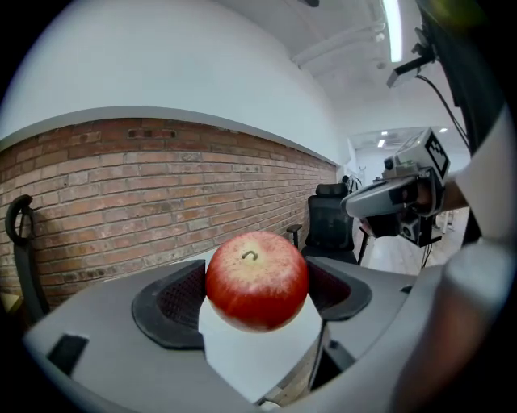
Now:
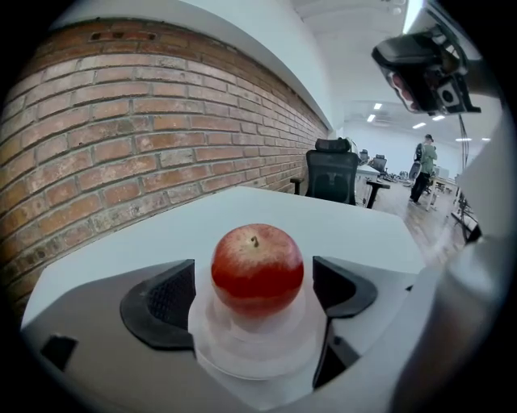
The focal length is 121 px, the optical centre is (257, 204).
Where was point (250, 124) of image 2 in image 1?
[251, 191]
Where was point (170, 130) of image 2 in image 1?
[194, 207]
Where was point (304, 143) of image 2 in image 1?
[307, 189]
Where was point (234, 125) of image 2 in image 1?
[238, 195]
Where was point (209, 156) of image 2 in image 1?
[220, 221]
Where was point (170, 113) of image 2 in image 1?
[193, 196]
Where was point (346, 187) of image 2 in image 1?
[345, 229]
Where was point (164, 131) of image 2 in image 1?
[191, 208]
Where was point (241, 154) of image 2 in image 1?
[244, 215]
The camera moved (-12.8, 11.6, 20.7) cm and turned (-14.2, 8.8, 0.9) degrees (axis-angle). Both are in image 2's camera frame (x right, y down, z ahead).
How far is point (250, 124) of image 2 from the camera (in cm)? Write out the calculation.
Match in image 1: (251, 191)
Lens distortion: too large to triangulate
Depth by eye ≈ 53.7 cm
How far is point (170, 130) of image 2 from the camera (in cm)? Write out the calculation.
Match in image 1: (194, 207)
Lens distortion: too large to triangulate
Depth by eye ≈ 28.9 cm
